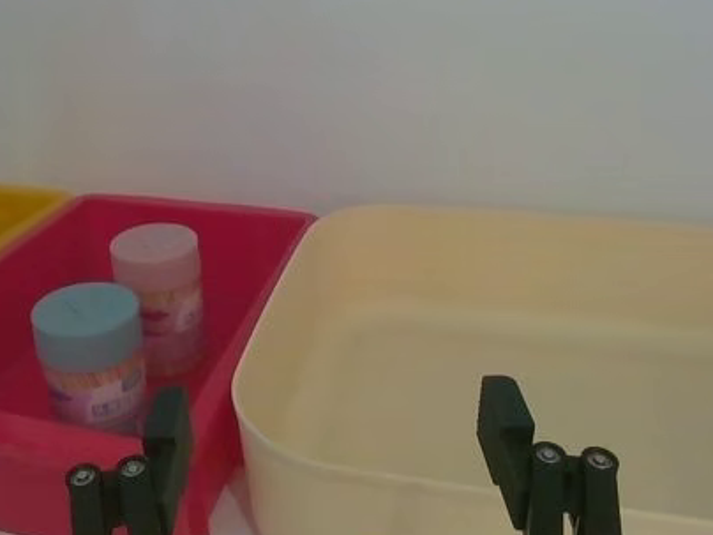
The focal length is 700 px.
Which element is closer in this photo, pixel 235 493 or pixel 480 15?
pixel 235 493

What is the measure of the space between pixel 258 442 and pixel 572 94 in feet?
1.074

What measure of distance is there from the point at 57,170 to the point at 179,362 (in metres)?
0.251

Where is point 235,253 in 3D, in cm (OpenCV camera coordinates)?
(-8.3, -1.0, 47.1)

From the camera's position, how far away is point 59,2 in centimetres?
49.2

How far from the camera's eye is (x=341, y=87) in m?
0.489

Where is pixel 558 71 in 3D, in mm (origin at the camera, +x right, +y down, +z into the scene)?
(131, -128, 459)

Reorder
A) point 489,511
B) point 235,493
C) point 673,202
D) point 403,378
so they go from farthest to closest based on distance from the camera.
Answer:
1. point 673,202
2. point 403,378
3. point 235,493
4. point 489,511

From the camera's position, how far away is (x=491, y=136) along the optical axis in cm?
48.8

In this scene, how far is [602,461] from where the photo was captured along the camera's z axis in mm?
149

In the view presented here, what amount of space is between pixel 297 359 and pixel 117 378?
114 millimetres

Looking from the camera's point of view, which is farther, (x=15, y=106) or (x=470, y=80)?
(x=15, y=106)

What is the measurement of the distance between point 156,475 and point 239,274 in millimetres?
335

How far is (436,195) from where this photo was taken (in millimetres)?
515

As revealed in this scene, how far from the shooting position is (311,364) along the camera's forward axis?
42.2cm

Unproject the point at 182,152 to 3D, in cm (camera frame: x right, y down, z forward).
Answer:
(-13.6, -9.0, 53.2)

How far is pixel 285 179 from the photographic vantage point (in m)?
0.529

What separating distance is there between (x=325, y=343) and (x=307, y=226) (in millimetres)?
75

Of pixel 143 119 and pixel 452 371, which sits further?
pixel 143 119

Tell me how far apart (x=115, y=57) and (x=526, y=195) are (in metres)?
0.320

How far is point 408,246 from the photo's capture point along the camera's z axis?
0.468m

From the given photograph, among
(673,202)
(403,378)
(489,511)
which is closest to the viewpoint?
(489,511)

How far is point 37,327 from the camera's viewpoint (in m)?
0.302
